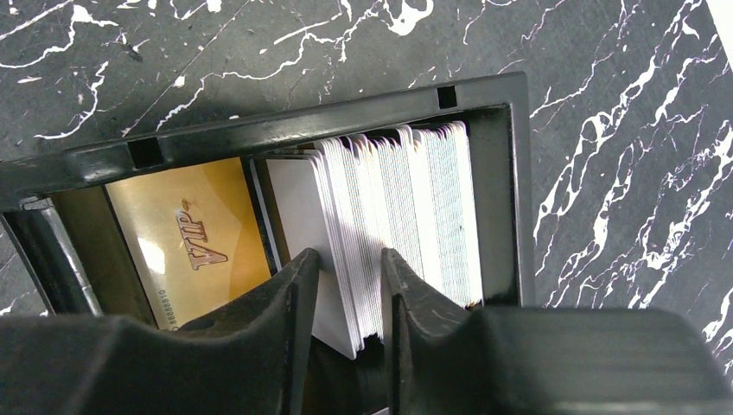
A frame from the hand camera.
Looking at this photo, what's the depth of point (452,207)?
I'd estimate 6.0 inches.
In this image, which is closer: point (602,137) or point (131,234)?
Point (131,234), by the look of it.
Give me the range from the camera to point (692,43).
I'd estimate 10.8 inches.
